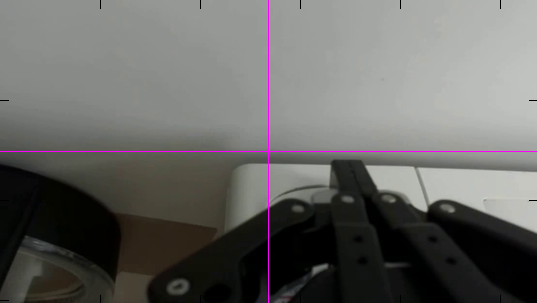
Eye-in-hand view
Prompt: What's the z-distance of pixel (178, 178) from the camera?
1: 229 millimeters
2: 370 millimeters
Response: 1

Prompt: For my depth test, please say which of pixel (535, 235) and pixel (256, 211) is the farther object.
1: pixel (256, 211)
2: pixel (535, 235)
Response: 1

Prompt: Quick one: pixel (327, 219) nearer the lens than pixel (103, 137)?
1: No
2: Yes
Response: 2

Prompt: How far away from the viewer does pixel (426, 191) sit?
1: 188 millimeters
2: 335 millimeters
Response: 1

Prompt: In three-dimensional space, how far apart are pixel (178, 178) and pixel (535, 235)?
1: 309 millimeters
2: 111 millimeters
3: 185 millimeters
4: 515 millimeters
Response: 3

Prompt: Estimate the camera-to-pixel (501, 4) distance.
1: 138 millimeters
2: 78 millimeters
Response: 1

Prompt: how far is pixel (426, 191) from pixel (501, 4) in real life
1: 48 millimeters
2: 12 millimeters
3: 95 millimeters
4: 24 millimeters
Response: 3

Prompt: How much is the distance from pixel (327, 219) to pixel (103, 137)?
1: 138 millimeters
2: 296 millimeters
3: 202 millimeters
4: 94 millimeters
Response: 1

